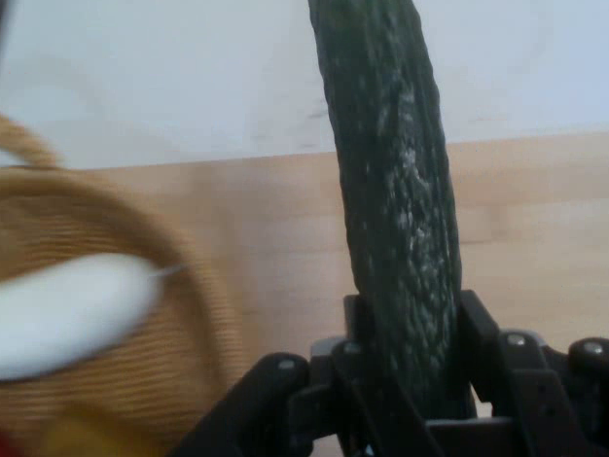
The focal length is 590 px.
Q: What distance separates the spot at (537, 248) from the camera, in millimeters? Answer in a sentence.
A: Seen from the camera, the spot at (537, 248) lies at a depth of 363 mm.
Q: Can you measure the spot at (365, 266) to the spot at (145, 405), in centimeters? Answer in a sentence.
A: Taking depth into account, the spot at (365, 266) and the spot at (145, 405) are 25.1 cm apart.
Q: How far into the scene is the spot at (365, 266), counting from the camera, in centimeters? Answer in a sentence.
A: The range from the camera to the spot at (365, 266) is 15.8 cm.
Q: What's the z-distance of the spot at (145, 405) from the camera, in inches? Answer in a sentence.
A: In this image, the depth of the spot at (145, 405) is roughly 14.2 in.
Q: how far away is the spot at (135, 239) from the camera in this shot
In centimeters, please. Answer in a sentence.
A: In this image, the depth of the spot at (135, 239) is roughly 35.1 cm.
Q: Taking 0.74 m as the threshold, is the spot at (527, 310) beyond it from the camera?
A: no
